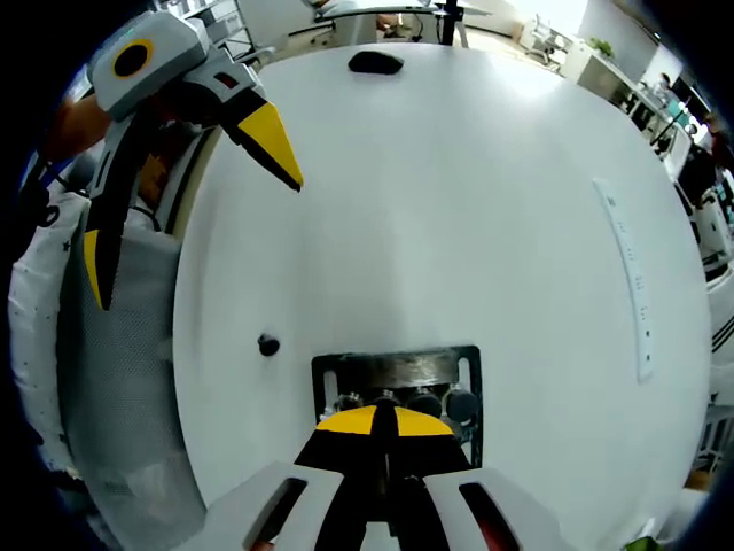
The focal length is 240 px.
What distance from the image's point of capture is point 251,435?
0.18 m

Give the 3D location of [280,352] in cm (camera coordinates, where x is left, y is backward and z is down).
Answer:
(8.5, -19.5, 5.0)

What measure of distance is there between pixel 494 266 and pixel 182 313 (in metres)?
0.33

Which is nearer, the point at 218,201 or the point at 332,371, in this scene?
the point at 332,371

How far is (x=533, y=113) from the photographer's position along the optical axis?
259 mm

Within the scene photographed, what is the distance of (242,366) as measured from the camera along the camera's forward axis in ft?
0.63

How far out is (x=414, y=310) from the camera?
19.9 cm

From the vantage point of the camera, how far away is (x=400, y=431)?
83 mm

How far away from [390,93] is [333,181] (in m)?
0.19

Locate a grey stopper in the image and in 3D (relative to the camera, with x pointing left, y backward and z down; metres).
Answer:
[461,402], at (-0.046, -0.122, 0.060)

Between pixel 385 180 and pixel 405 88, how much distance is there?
0.20m

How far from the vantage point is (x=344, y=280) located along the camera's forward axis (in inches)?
8.13

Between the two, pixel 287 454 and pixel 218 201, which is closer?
pixel 287 454

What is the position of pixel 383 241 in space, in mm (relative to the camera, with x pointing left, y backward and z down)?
(-4, -213, -47)

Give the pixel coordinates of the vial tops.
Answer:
[424, 402]

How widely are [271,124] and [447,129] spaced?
0.24 m

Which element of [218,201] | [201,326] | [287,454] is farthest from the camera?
[218,201]

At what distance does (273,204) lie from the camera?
22.8cm

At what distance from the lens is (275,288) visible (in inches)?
8.18
